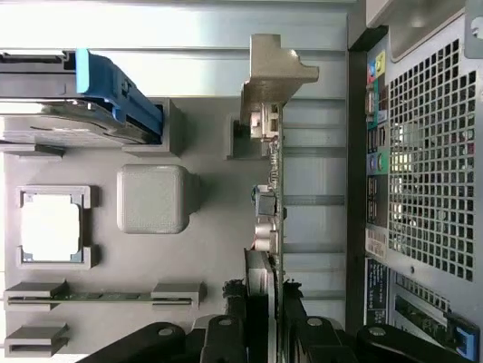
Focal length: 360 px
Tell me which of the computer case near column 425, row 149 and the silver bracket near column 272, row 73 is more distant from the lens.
the computer case
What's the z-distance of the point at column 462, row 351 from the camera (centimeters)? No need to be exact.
15cm
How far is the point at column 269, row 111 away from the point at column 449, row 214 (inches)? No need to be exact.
4in
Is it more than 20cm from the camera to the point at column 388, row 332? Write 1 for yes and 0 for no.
0
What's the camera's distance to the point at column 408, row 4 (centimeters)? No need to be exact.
22cm
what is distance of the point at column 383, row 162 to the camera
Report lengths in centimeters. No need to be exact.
25cm
